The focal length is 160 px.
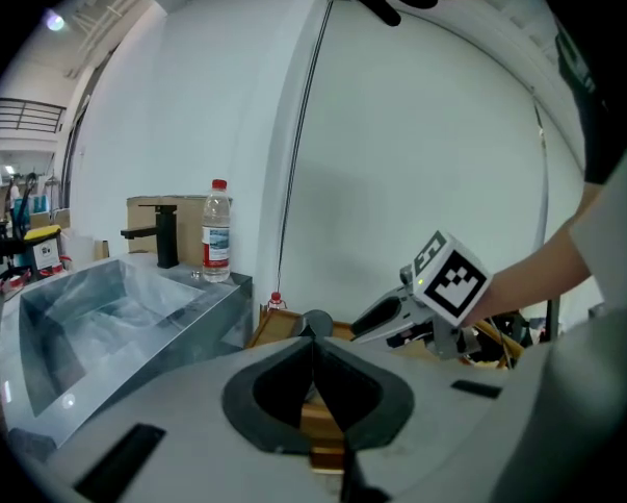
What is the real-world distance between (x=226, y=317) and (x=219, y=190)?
0.893 ft

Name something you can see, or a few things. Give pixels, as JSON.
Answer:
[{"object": "water bottle", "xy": [215, 231]}]

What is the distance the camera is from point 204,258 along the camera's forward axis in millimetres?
306

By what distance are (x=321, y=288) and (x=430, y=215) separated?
0.53m

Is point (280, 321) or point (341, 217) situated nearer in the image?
point (280, 321)

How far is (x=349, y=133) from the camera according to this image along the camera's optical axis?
499 millimetres

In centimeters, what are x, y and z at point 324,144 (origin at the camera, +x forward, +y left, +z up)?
(51.1, -4.3, 39.1)

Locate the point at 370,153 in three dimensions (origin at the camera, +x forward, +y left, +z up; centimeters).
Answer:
(50.8, -21.0, 35.9)

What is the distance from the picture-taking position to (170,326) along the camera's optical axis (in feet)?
0.53

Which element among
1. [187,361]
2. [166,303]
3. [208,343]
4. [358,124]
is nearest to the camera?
[187,361]

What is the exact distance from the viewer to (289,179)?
20.98 inches

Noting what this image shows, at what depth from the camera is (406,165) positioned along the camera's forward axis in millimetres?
505

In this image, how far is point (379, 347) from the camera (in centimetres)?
18.1

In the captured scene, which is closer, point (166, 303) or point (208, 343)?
point (208, 343)

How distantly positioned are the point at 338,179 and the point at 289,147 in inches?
8.17

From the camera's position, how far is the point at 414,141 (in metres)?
0.48

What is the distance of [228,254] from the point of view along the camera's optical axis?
13.30 inches

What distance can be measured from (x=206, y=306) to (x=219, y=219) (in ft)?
0.60
